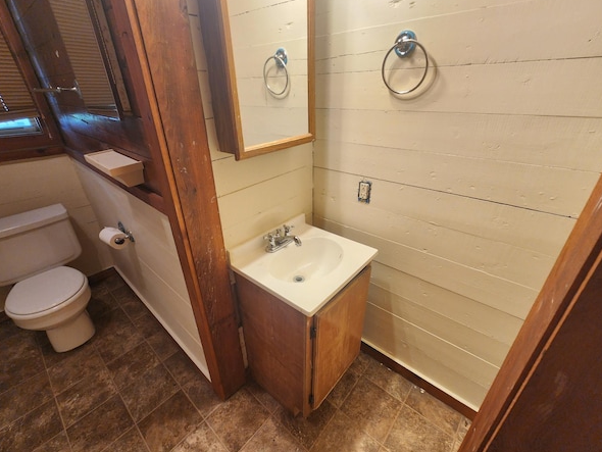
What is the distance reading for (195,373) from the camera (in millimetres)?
1562

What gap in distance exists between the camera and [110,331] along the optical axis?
184cm

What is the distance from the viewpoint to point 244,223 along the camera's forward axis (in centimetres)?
118

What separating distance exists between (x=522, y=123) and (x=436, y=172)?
0.28 metres

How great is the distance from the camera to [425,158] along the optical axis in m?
1.03

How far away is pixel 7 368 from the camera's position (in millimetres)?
1603

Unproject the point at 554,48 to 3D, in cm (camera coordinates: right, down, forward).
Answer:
(66, -46, 71)

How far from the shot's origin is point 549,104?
0.76m

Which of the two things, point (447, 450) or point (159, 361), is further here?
point (159, 361)

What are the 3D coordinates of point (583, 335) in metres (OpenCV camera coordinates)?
(0.35, 0.13, 0.33)

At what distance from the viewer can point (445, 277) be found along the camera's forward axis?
1.14m

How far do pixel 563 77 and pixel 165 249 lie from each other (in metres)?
1.46

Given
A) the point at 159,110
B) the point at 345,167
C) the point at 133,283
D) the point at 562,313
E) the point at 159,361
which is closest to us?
the point at 562,313

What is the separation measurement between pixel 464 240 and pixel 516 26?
67 centimetres

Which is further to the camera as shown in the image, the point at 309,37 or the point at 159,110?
the point at 309,37

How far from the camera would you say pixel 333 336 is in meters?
1.12

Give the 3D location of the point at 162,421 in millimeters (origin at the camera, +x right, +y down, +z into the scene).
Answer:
(-677, 962, 1329)

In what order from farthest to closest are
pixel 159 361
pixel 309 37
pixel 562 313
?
1. pixel 159 361
2. pixel 309 37
3. pixel 562 313

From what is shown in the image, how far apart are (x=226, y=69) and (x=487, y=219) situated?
39.3 inches

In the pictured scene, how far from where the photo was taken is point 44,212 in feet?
5.91

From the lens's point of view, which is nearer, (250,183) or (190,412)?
(250,183)

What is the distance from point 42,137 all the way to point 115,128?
1205mm

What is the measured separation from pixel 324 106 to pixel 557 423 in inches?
47.4
